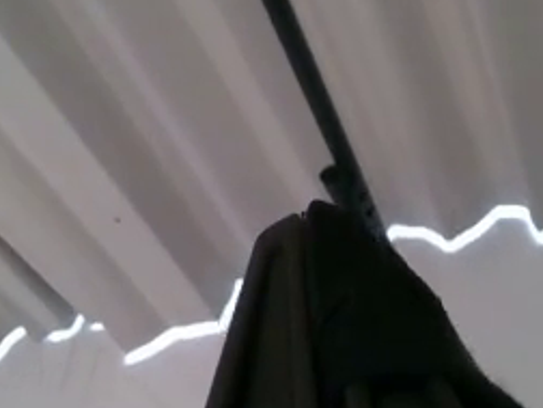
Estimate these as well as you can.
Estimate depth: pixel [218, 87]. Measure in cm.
120.5 centimeters.
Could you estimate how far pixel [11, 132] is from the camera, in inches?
47.4 inches.
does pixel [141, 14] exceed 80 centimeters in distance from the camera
Yep.
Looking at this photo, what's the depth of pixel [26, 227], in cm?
136.7 centimeters.
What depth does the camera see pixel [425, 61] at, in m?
1.187 meters.
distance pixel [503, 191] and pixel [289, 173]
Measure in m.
0.435 meters.
